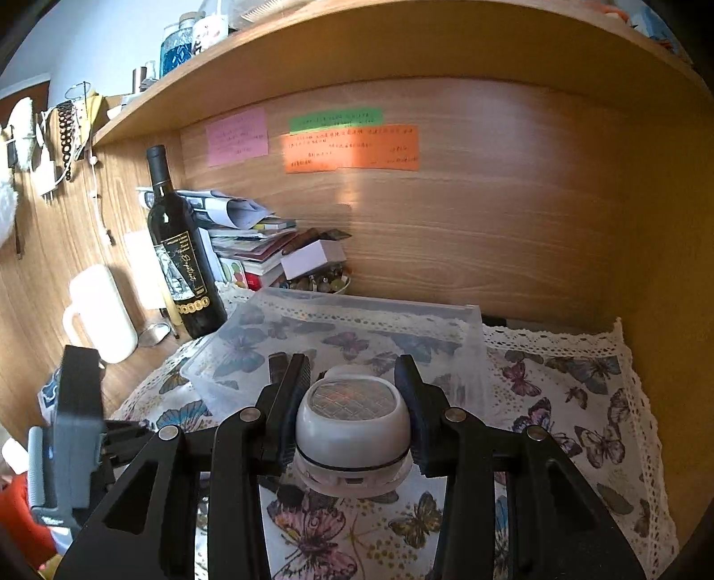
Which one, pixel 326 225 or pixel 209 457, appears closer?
pixel 209 457

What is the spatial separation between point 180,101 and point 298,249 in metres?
0.267

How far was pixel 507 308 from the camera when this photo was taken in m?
0.383

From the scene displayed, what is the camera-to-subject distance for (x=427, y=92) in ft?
0.919

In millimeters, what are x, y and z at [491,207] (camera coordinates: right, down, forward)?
(180, -111, 328)

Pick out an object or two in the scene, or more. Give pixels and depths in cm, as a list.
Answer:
- round gadget [352,428]: 7.5 cm

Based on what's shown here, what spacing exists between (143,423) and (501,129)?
55.1cm

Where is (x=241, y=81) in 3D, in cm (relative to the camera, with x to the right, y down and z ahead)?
(-12.5, -23.1, 22.0)

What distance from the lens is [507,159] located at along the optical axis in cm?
28.8

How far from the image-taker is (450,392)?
26.6 centimetres

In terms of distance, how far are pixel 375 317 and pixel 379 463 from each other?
12.03 inches

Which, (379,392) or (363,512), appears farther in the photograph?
(363,512)

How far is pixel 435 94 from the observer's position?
0.913ft

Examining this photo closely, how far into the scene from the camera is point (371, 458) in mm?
73

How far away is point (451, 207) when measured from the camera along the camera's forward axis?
13.76 inches

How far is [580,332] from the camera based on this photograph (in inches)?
11.40

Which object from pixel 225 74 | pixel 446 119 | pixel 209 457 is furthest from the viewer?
pixel 446 119

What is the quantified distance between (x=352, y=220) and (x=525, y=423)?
13.91 inches
